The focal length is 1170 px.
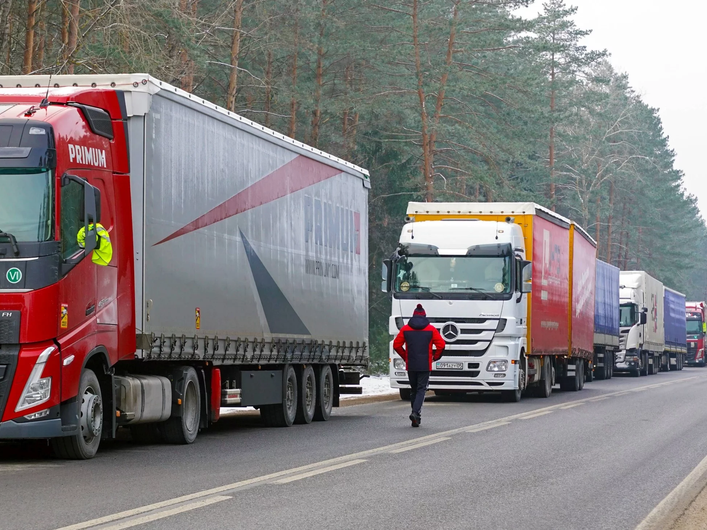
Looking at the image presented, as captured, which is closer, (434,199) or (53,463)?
(53,463)

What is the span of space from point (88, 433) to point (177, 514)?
3720mm

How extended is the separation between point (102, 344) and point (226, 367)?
3526mm

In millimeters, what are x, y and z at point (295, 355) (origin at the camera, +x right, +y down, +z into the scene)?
(-823, 1290, 16656)

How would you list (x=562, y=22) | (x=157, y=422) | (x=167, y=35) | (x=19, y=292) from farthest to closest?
(x=562, y=22) → (x=167, y=35) → (x=157, y=422) → (x=19, y=292)

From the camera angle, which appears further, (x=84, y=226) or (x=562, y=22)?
(x=562, y=22)

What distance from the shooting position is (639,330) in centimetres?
4489

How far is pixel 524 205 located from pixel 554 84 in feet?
115

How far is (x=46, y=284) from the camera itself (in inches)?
423

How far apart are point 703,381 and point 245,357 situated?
2765 cm

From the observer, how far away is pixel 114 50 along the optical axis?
73.6 feet

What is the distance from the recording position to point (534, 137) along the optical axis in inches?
1869

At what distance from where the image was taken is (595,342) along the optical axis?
115ft

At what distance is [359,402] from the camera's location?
2402cm

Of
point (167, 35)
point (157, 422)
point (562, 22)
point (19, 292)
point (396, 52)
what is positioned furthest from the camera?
point (562, 22)

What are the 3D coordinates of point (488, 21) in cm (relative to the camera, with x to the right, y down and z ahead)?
(484, -874, 4197)

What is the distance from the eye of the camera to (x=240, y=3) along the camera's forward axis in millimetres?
36085

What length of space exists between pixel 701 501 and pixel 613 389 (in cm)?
2236

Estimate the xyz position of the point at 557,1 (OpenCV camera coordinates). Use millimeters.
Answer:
(10611, -13744, 60781)

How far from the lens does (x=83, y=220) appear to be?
11188 millimetres

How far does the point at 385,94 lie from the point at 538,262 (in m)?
17.7

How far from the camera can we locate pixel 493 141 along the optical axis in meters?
43.1

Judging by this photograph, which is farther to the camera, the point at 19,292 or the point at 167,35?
the point at 167,35
